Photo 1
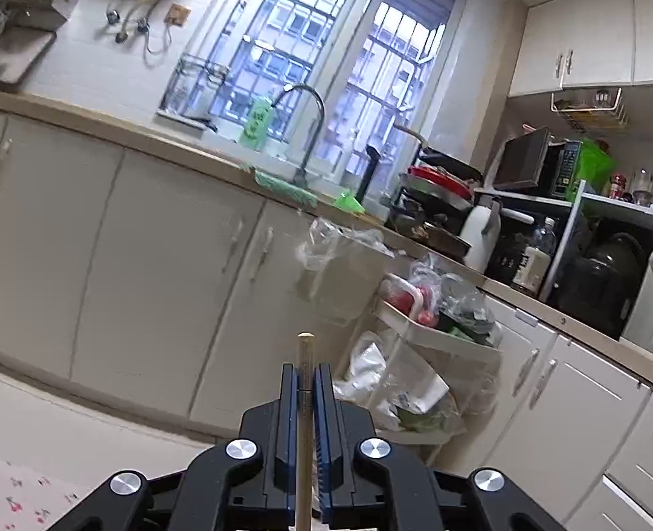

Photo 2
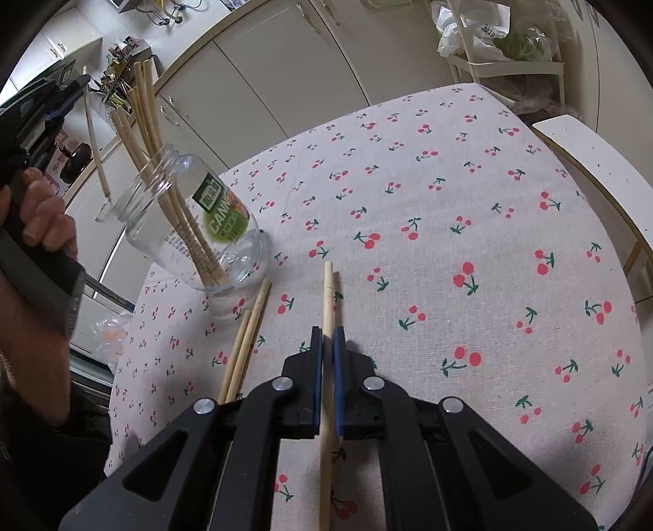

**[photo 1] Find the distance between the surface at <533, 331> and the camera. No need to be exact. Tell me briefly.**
Maybe 90 cm.

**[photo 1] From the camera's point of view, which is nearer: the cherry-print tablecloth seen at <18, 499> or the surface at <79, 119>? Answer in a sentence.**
The cherry-print tablecloth seen at <18, 499> is closer to the camera.

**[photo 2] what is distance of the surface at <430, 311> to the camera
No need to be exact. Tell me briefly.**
Depth: 12 cm.

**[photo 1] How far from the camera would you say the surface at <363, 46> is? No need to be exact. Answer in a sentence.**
I'd estimate 151 cm.

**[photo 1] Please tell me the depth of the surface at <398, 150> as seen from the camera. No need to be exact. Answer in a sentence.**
I'd say 161 cm.

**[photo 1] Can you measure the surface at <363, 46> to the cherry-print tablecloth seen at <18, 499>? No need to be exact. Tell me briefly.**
Best guess: 186 cm.

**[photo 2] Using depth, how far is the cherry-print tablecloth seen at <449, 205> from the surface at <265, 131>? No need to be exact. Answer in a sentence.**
I get 103 cm.

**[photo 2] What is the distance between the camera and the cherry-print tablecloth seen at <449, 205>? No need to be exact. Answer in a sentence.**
That's 14 cm.

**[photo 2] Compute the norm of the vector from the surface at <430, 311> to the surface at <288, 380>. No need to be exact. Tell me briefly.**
Just about 8 cm.

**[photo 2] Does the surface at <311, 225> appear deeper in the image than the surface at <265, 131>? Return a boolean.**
False

